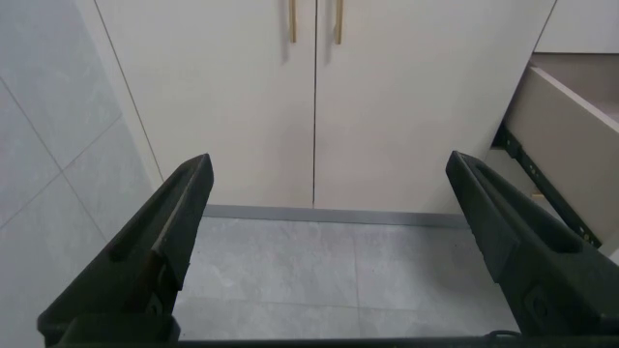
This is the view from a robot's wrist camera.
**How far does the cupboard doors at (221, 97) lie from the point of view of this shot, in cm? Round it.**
70 cm

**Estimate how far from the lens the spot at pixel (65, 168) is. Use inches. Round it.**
23 in

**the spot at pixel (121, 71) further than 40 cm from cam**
Yes

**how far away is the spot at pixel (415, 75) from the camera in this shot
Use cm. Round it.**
65 cm

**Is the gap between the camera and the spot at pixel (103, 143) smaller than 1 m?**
Yes

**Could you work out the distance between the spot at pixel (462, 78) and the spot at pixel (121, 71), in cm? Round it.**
71 cm

